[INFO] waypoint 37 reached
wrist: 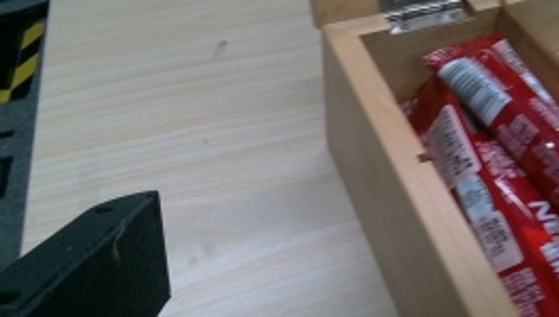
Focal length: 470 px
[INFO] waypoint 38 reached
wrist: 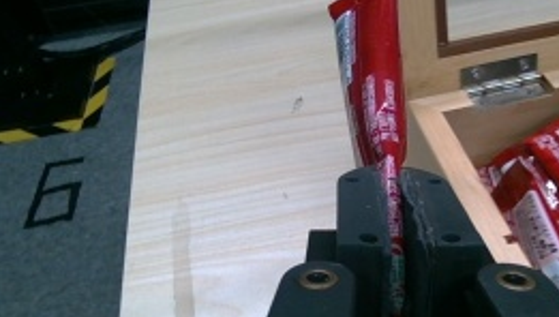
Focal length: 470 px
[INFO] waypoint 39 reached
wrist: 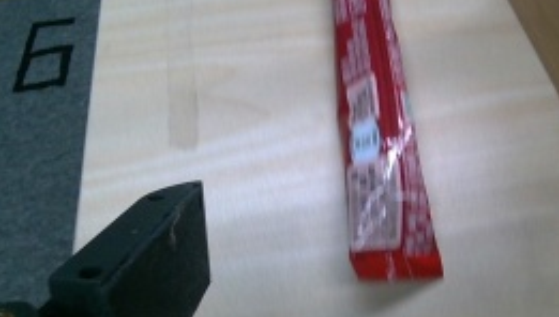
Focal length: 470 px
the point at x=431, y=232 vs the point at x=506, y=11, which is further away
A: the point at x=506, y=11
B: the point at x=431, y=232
A: the point at x=506, y=11
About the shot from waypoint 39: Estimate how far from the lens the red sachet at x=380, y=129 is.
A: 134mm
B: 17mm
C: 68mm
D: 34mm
A: 134mm
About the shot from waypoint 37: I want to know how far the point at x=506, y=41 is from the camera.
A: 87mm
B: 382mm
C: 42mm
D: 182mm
D: 182mm
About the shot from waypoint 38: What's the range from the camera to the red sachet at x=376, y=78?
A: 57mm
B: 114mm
B: 114mm
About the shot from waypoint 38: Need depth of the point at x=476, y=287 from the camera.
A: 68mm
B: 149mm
A: 68mm
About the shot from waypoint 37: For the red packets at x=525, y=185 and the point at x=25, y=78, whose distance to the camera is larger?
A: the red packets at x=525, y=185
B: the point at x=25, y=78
B: the point at x=25, y=78
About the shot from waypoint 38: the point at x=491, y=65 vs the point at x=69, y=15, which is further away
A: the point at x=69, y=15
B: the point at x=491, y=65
A: the point at x=69, y=15
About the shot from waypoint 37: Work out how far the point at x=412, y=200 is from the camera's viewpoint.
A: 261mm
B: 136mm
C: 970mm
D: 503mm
B: 136mm
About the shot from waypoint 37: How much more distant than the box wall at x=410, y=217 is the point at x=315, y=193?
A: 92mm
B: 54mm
A: 92mm
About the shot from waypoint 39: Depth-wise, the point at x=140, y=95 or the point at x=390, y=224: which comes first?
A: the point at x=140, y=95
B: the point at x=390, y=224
B: the point at x=390, y=224
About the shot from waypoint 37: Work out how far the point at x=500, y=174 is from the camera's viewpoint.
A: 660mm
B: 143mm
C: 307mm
B: 143mm
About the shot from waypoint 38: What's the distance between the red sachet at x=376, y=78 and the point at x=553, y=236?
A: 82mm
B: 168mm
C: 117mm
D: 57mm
A: 82mm
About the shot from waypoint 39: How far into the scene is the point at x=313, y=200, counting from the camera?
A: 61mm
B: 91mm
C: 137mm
C: 137mm
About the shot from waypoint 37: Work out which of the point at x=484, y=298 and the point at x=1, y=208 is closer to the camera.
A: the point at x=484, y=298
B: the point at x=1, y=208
A: the point at x=484, y=298
